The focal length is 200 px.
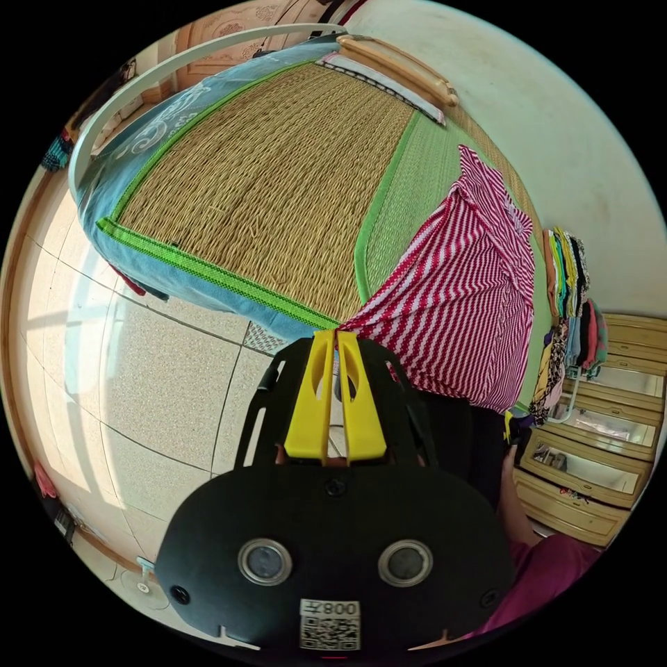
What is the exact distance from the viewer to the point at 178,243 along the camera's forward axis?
167mm

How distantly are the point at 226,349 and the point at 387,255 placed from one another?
32.21 inches

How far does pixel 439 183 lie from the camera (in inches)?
12.73

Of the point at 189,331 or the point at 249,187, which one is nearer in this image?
the point at 249,187

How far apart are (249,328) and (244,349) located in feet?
0.34

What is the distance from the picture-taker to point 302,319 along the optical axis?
23.3 centimetres

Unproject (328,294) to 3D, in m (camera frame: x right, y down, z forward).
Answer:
(-0.011, -0.059, 0.245)

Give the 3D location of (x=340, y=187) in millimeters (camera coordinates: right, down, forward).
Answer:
(5, -227, 239)

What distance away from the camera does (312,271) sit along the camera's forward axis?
9.22 inches

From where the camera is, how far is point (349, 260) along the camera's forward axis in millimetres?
252

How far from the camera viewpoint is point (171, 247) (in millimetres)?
163

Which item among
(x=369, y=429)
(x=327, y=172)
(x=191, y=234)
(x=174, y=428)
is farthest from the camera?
(x=174, y=428)

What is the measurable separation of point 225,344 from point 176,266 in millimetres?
731

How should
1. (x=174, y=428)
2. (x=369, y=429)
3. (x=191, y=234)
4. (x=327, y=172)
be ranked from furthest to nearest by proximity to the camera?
(x=174, y=428) → (x=327, y=172) → (x=191, y=234) → (x=369, y=429)

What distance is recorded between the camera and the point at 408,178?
288mm

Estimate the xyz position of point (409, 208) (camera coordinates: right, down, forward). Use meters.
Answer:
(0.129, -0.234, 0.290)

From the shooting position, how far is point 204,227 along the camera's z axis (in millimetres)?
177

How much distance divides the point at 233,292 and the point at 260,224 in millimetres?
89

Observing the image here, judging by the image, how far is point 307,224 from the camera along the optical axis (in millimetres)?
226

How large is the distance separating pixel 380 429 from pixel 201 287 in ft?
0.84

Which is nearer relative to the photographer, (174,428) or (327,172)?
(327,172)

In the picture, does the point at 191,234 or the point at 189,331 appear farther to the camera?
the point at 189,331

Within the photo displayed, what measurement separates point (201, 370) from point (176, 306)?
0.32 meters
